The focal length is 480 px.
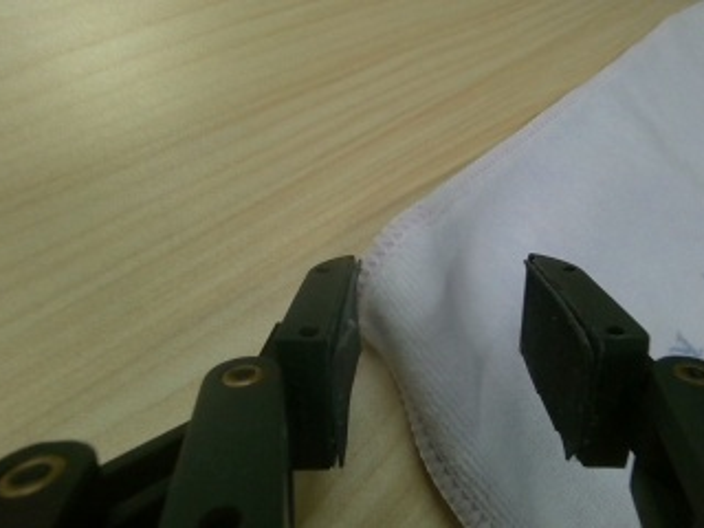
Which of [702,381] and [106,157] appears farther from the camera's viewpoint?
[106,157]

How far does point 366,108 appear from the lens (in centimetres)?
16.3

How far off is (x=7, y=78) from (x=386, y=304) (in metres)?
0.12

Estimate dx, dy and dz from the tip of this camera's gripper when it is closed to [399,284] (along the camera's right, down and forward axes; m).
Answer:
(-0.008, -0.002, 0.006)

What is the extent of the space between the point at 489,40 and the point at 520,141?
0.06 m

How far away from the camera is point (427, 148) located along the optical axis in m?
0.16

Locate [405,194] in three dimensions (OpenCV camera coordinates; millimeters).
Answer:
(17, -21, 147)

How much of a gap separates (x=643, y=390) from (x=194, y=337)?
9.3 centimetres

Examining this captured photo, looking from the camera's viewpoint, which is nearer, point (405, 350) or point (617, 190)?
point (405, 350)

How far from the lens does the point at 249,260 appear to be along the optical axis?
127mm

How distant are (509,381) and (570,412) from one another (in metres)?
0.03

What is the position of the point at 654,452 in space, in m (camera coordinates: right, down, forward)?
(0.042, 0.026, 0.063)

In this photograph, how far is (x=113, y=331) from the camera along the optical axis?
0.369ft

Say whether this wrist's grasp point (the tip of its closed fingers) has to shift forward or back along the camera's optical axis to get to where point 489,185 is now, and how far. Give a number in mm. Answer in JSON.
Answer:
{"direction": "forward", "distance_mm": 41}

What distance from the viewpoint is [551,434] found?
0.10 meters

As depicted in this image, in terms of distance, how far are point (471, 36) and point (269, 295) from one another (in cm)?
14.6

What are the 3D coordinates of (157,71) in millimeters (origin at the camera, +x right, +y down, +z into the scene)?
(-60, -60, 155)

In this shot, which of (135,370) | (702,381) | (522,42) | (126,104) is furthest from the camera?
(522,42)

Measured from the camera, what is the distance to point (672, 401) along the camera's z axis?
0.06m

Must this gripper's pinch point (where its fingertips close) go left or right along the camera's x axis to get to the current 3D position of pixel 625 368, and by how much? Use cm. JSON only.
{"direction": "right", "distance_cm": 2.1}

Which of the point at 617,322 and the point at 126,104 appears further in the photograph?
the point at 126,104

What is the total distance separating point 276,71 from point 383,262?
8.1cm

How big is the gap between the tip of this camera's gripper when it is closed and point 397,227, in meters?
0.03

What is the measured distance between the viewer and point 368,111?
16.3cm

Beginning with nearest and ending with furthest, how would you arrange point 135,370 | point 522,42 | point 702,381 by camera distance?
1. point 702,381
2. point 135,370
3. point 522,42

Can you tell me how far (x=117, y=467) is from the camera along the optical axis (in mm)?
65

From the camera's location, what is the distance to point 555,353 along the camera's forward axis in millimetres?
81
